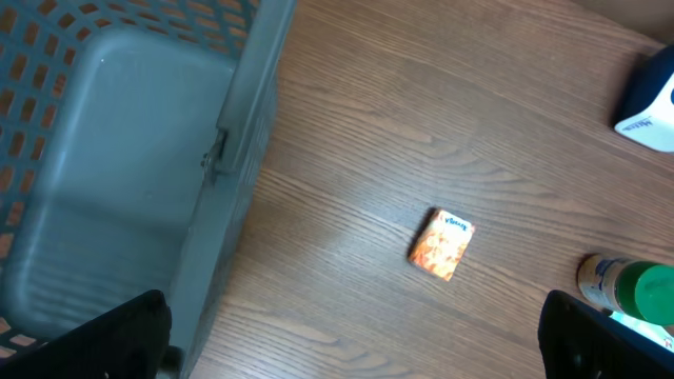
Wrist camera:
The gripper needs to line up with the round lid at pixel <654, 290>; what side-to-side move does that take? Report lengths in meters. No need to be exact.
right: 0.34
By how much, and which way, is the basket at pixel <139, 77> off to the side of the gripper? Report lengths in meters. No need to be exact.
left: 0.24
in the cam frame, jaws up or down toward the basket at pixel <139, 77>
up
What's the forward offset of the round lid at pixel <654, 290> from the fingertips along the tool axis? Report lengths in meters. No need to be exact.
0.21
